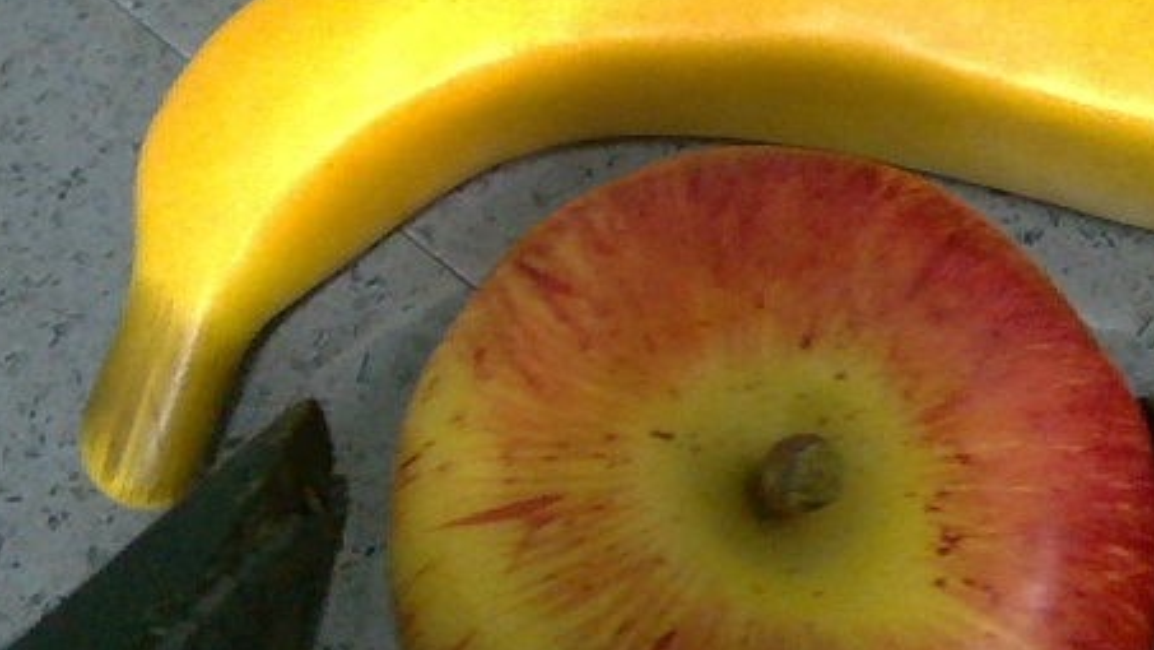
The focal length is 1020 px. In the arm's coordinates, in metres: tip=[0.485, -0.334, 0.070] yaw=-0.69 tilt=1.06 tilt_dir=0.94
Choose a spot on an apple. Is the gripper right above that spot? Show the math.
Apple: pixel (780, 493)
Going straight down, the gripper lands at: (707, 415)
Gap right in the image ≈ 0.004 m
Gap up in the image ≈ -0.013 m
Image right, in the arm's axes = (cos(yaw), sin(yaw)) = (cos(-0.69), sin(-0.69)) = (0.771, -0.637)
Image up, in the arm's axes = (-sin(yaw), cos(yaw)) = (0.637, 0.771)
Move = gap right * image right + gap up * image up = 0.004 * (0.771, -0.637) + (-0.013) * (0.637, 0.771) = (-0.005, -0.013) m
Target = tip + move = (0.485, -0.334) + (-0.005, -0.013) = (0.480, -0.347) m
Length of the move = sqrt((-0.005)^2 + (-0.013)^2) = 0.014 m
Lined up (within 0.02 m)? 0.014 < 0.02, so yes
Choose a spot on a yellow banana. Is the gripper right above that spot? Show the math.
Yellow banana: pixel (1068, 59)
Going straight down, the gripper lands at: (707, 415)
Gap right in the image ≈ 0.048 m
Gap up in the image ≈ 0.050 m
Image right, in the arm's axes = (cos(yaw), sin(yaw)) = (cos(-0.69), sin(-0.69)) = (0.771, -0.637)
Image up, in the arm's axes = (-sin(yaw), cos(yaw)) = (0.637, 0.771)
Move = gap right * image right + gap up * image up = 0.048 * (0.771, -0.637) + 0.050 * (0.637, 0.771) = (0.069, 0.008) m
Target = tip + move = (0.485, -0.334) + (0.069, 0.008) = (0.554, -0.326) m
Length of the move = sqrt(0.069^2 + 0.008^2) = 0.069 m
Lined up (within 0.02 m)? 0.069 >= 0.02, so no
